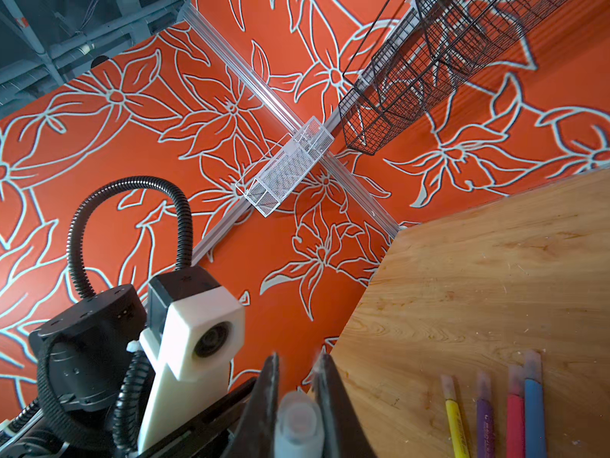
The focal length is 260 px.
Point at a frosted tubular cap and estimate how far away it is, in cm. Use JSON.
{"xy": [300, 430], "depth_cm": 6.2}
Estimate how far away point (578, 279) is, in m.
0.34
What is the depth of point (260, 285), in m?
0.70
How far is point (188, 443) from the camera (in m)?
0.13
